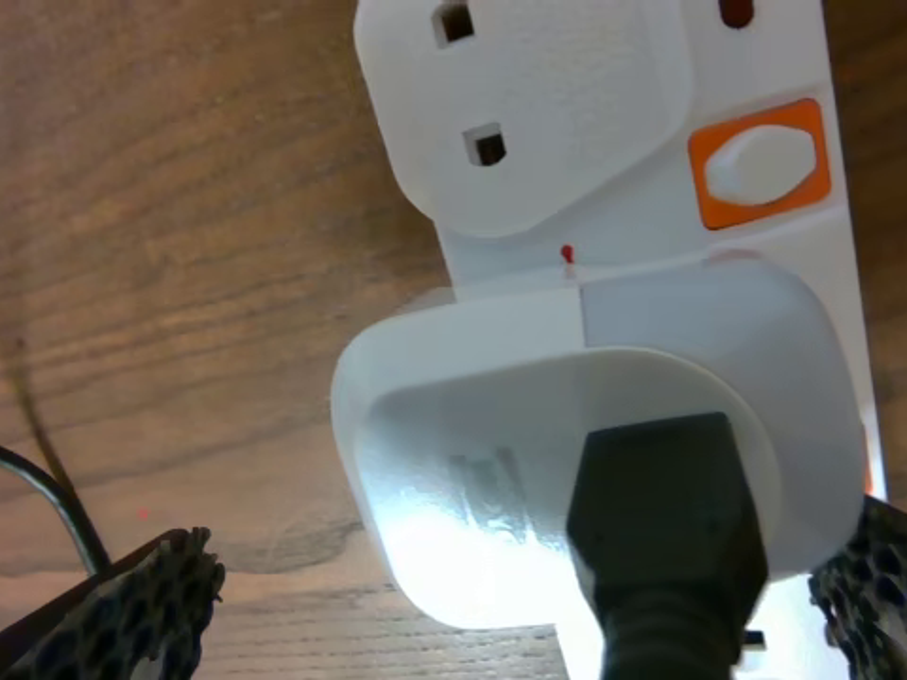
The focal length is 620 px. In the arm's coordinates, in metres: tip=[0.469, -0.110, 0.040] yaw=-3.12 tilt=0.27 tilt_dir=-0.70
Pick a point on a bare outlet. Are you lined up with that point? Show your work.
Bare outlet: at (514, 114)
Going straight down, the gripper lands at: (487, 562)
Offset right in the picture ≈ 0.000 m
Offset up in the picture ≈ 0.067 m
Picture right, in the arm's axes = (cos(yaw), sin(yaw)) = (cos(-3.12), sin(-3.12)) = (-1.000, -0.022)
Picture up, in the arm's axes = (-sin(yaw), cos(yaw)) = (0.022, -1.000)
Move = offset right · picture right + offset up · picture up = 0.000 · (-1.000, -0.022) + 0.067 · (0.022, -1.000) = (0.001, -0.067) m
Target = tip + move = (0.469, -0.110) + (0.001, -0.067) = (0.470, -0.177) m
Distance to move = √(0.001² + (-0.067)²) = 0.067 m
Lined up (within 0.02 m)? 0.067 ≥ 0.02, so no
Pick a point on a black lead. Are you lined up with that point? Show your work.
Black lead: at (656, 520)
Going straight down, the gripper lands at: (487, 562)
Offset right in the picture ≈ 0.022 m
Offset up in the picture ≈ 0.030 m
Picture right, in the arm's axes = (cos(yaw), sin(yaw)) = (cos(-3.12), sin(-3.12)) = (-1.000, -0.022)
Picture up, in the arm's axes = (-sin(yaw), cos(yaw)) = (0.022, -1.000)
Move = offset right · picture right + offset up · picture up = 0.022 · (-1.000, -0.022) + 0.030 · (0.022, -1.000) = (-0.021, -0.030) m
Target = tip + move = (0.469, -0.110) + (-0.021, -0.030) = (0.448, -0.140) m
Distance to move = √((-0.021)² + (-0.030)²) = 0.037 m
Lined up (within 0.02 m)? 0.037 ≥ 0.02, so no
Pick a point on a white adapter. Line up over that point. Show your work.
White adapter: at (514, 454)
Going straight down, the gripper lands at: (487, 562)
Offset right in the picture ≈ 0.007 m
Offset up in the picture ≈ 0.025 m
Picture right, in the arm's axes = (cos(yaw), sin(yaw)) = (cos(-3.12), sin(-3.12)) = (-1.000, -0.022)
Picture up, in the arm's axes = (-sin(yaw), cos(yaw)) = (0.022, -1.000)
Move = offset right · picture right + offset up · picture up = 0.007 · (-1.000, -0.022) + 0.025 · (0.022, -1.000) = (-0.006, -0.025) m
Target = tip + move = (0.469, -0.110) + (-0.006, -0.025) = (0.463, -0.135) m
Distance to move = √((-0.006)² + (-0.025)²) = 0.026 m
Already lined up (within 0.02 m)? 0.026 ≥ 0.02, so no
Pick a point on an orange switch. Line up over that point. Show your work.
Orange switch: at (760, 161)
Going straight down, the gripper lands at: (487, 562)
Offset right in the picture ≈ 0.037 m
Offset up in the picture ≈ 0.060 m
Picture right, in the arm's axes = (cos(yaw), sin(yaw)) = (cos(-3.12), sin(-3.12)) = (-1.000, -0.022)
Picture up, in the arm's axes = (-sin(yaw), cos(yaw)) = (0.022, -1.000)
Move = offset right · picture right + offset up · picture up = 0.037 · (-1.000, -0.022) + 0.060 · (0.022, -1.000) = (-0.036, -0.061) m
Target = tip + move = (0.469, -0.110) + (-0.036, -0.061) = (0.433, -0.171) m
Distance to move = √((-0.036)² + (-0.061)²) = 0.071 m
Already lined up (within 0.02 m)? 0.071 ≥ 0.02, so no
